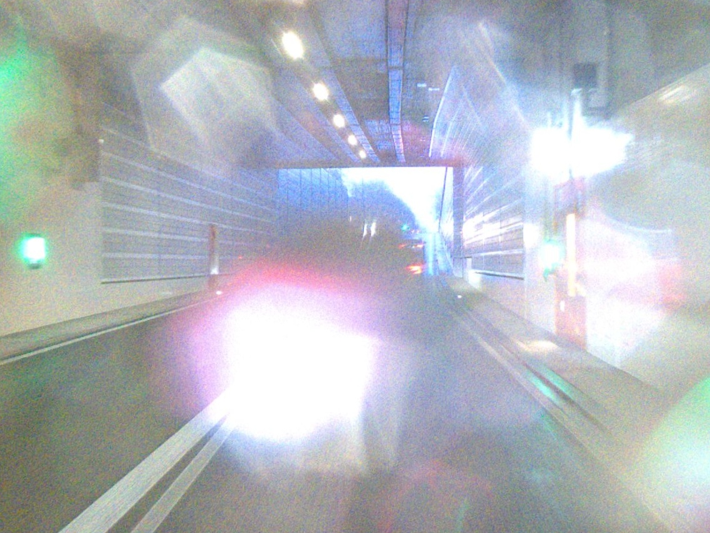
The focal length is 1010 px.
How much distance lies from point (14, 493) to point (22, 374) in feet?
18.8

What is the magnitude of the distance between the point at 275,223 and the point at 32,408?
36216 millimetres

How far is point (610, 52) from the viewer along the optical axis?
12.4 meters

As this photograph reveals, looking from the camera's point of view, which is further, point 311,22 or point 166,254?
point 166,254

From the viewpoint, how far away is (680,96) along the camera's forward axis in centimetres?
969

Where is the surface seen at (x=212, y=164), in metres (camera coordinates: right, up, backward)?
(-4.48, 3.06, -32.15)

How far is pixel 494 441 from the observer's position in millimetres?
7819

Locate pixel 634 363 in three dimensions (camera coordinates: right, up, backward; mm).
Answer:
(3315, -1101, -11818)

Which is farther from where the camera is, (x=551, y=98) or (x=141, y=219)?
(x=141, y=219)

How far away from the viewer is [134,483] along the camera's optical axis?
6.61 m

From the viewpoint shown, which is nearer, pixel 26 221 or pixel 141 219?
pixel 26 221

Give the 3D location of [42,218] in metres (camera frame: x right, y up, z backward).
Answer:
(-5.28, 0.78, -17.47)

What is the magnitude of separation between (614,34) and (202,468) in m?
8.03

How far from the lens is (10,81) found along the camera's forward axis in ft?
53.4

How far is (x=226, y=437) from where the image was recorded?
321 inches

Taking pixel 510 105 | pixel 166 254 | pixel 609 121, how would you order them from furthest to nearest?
pixel 166 254 > pixel 510 105 > pixel 609 121

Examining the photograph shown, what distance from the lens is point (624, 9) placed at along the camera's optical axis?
38.3ft

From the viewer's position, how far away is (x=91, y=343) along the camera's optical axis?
1524cm

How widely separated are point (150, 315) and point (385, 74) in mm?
7131

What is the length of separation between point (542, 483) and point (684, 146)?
14.8ft

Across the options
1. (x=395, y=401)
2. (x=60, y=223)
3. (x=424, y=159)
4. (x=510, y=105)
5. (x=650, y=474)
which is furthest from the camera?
(x=424, y=159)

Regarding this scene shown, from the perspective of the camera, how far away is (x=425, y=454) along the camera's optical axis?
727 centimetres

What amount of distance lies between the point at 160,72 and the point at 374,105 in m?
7.76
